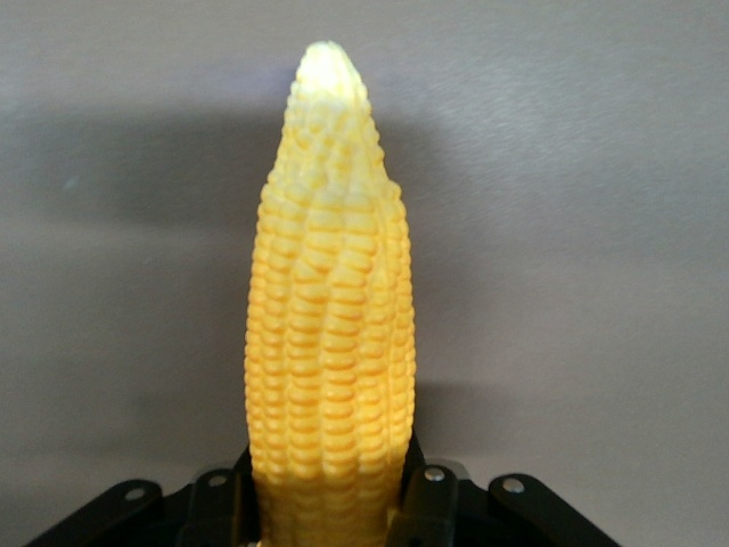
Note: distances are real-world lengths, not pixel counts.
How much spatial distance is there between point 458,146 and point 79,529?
13.2 centimetres

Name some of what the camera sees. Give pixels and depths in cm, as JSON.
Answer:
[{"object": "corn", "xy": [330, 331], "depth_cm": 10.1}]

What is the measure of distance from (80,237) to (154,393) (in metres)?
0.056

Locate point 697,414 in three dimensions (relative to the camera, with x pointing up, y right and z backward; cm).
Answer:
(-4.8, 11.4, -15.1)

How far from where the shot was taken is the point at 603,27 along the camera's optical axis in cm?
11.8

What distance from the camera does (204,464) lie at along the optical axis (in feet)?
0.517

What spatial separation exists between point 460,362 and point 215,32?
122 millimetres

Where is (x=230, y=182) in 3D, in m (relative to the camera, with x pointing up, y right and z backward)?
(0.027, -0.040, -0.130)

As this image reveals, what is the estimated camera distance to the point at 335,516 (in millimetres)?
108

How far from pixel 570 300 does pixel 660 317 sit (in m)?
0.031

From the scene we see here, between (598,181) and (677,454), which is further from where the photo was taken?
(677,454)

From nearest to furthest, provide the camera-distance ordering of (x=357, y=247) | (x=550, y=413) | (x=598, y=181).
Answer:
(x=357, y=247) < (x=598, y=181) < (x=550, y=413)

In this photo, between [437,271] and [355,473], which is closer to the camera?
[355,473]

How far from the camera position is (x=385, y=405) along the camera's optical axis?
108 mm

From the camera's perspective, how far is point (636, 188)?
0.426ft

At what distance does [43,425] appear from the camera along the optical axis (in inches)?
6.01

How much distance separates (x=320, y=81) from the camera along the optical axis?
10.0 centimetres

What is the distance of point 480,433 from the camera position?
15.3 cm
